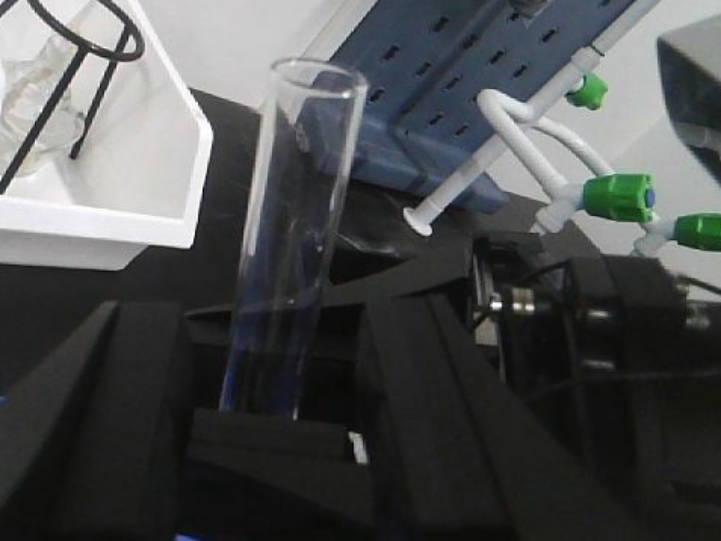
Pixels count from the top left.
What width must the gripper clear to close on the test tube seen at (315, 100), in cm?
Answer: Approx. 1.7 centimetres
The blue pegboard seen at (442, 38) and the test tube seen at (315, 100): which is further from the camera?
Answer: The blue pegboard
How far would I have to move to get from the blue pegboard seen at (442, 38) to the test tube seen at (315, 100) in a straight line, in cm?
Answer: Approx. 78.3 centimetres
